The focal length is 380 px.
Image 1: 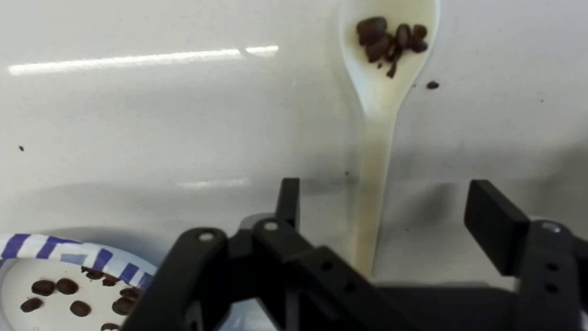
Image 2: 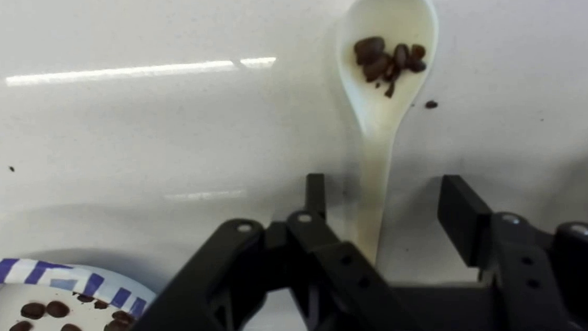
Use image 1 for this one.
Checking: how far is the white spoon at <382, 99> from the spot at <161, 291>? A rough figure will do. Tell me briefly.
11 cm
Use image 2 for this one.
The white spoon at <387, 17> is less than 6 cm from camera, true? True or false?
False.
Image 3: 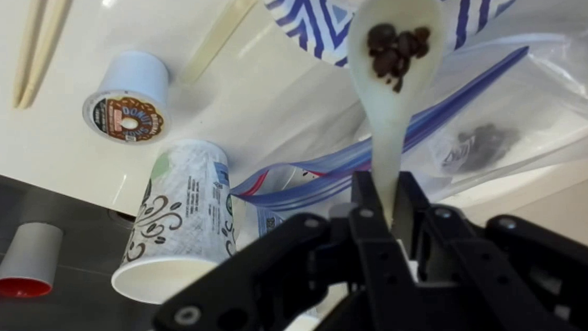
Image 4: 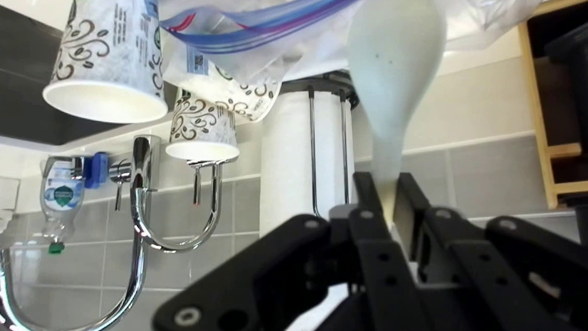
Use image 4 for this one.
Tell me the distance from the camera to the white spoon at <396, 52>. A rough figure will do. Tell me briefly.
Somewhere near 15 cm.
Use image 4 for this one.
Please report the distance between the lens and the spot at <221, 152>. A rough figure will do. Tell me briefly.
I'd say 49 cm.
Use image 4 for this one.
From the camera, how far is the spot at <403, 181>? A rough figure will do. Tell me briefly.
Around 15 cm.
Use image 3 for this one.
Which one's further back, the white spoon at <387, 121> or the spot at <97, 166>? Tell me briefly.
I think the spot at <97, 166>.
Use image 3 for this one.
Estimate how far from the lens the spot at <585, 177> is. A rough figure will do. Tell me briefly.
It's roughly 45 cm from the lens.
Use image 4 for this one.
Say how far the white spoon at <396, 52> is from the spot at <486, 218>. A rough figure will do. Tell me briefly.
My estimate is 41 cm.
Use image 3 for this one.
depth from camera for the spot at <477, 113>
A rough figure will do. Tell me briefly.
About 34 cm from the camera.
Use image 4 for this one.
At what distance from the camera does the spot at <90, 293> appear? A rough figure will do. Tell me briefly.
The spot at <90, 293> sits about 98 cm away.
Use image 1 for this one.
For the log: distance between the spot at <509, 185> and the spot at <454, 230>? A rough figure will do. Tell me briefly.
That's roughly 3 cm.
